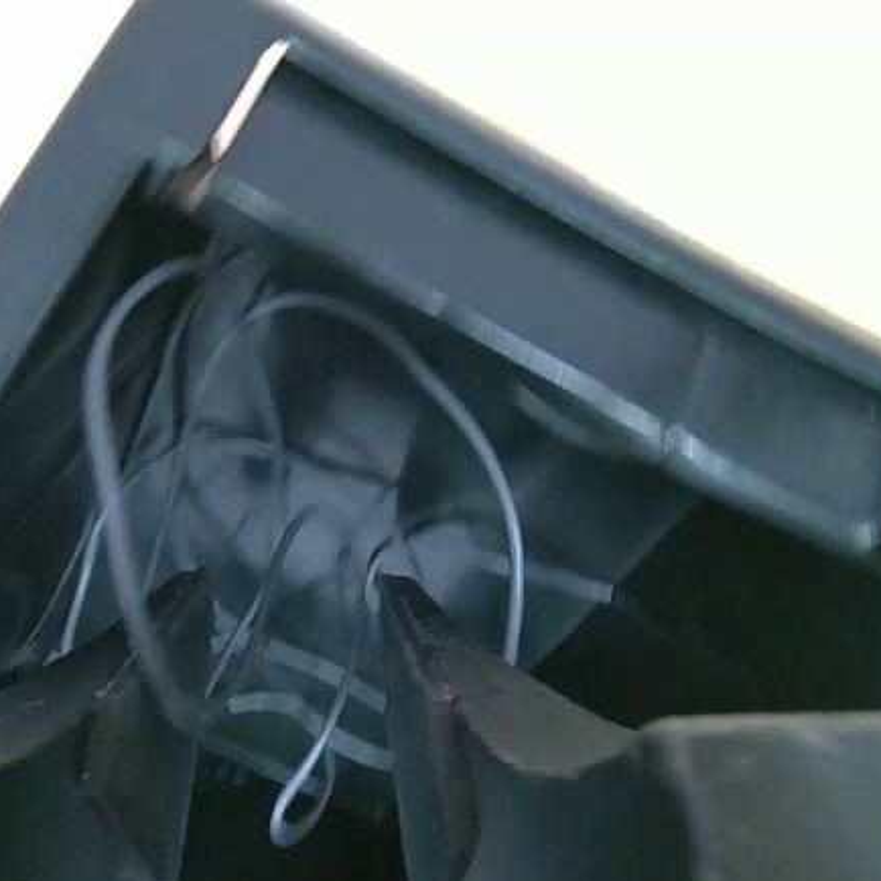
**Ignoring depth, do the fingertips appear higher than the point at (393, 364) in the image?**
no

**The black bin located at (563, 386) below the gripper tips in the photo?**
no

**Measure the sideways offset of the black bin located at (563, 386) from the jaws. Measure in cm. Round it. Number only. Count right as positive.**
3

